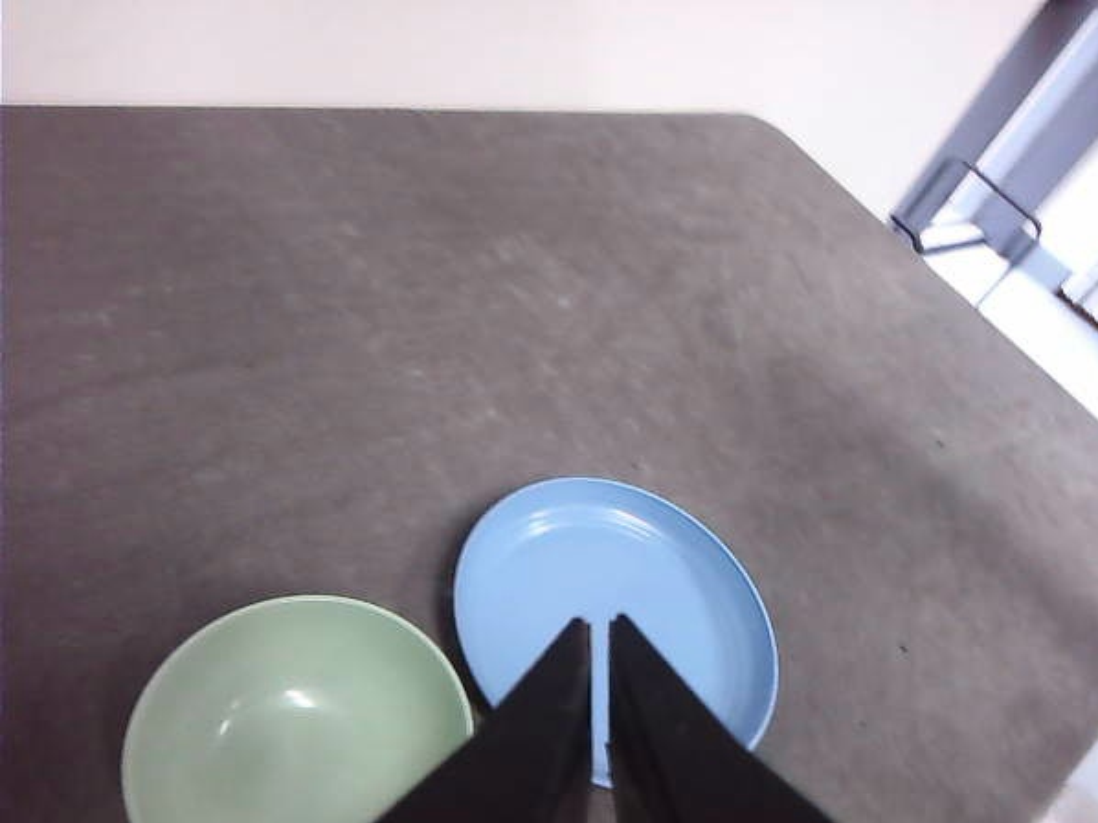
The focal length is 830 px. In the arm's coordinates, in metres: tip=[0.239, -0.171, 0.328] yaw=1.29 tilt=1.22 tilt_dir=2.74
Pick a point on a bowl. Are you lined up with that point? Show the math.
Bowl: pixel (296, 737)
Where the gripper would land if it went straight down: below the picture
Offset right in the picture ~ -0.051 m
Offset up in the picture ~ 0.130 m
Picture right, in the arm's axes = (cos(yaw), sin(yaw)) = (cos(1.29), sin(1.29)) = (0.277, 0.961)
Picture up, in the arm's axes = (-sin(yaw), cos(yaw)) = (-0.961, 0.277)
Move = offset right * picture right + offset up * picture up = -0.051 * (0.277, 0.961) + 0.130 * (-0.961, 0.277) = (-0.139, -0.013) m
Goal = tip + move = (0.239, -0.171) + (-0.139, -0.013) = (0.100, -0.184) m
Length of the move = sqrt((-0.139)**2 + (-0.013)**2) = 0.140 m
Lined up (within 0.02 m)? 0.140 >= 0.02, so no
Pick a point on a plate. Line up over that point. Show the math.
Plate: pixel (616, 555)
Where the gripper would land if it went straight down: below the picture
Offset right in the picture ~ 0.107 m
Offset up in the picture ~ 0.279 m
Picture right, in the arm's axes = (cos(yaw), sin(yaw)) = (cos(1.29), sin(1.29)) = (0.277, 0.961)
Picture up, in the arm's axes = (-sin(yaw), cos(yaw)) = (-0.961, 0.277)
Move = offset right * picture right + offset up * picture up = 0.107 * (0.277, 0.961) + 0.279 * (-0.961, 0.277) = (-0.238, 0.180) m
Goal = tip + move = (0.239, -0.171) + (-0.238, 0.180) = (0.001, 0.009) m
Length of the move = sqrt((-0.238)**2 + 0.180**2) = 0.298 m
Lined up already (within 0.02 m)? 0.298 >= 0.02, so no
